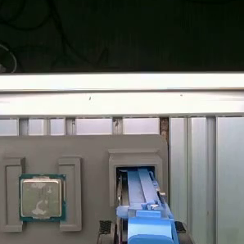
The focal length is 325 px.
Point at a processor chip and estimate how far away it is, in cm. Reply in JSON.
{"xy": [42, 197], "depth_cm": 25.3}
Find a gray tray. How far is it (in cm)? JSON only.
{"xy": [91, 147], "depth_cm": 26.6}
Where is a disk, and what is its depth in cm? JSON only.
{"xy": [147, 233], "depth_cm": 12.6}
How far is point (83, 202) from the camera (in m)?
0.264
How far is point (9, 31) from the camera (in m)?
1.096
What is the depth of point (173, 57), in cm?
109.5
